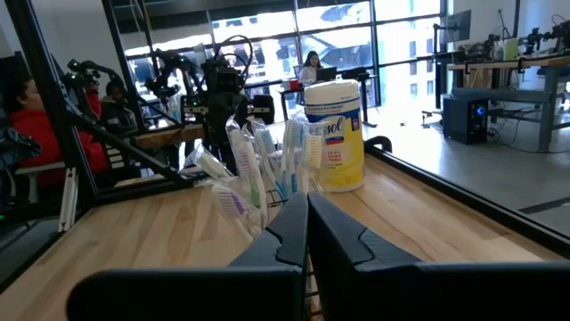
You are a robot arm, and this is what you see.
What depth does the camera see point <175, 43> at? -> About 3.84 m
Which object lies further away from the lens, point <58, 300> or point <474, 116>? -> Point <474, 116>
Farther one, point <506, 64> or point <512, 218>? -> Point <506, 64>
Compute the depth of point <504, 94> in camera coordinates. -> About 2.83 m
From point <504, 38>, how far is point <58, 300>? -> About 3.86 m
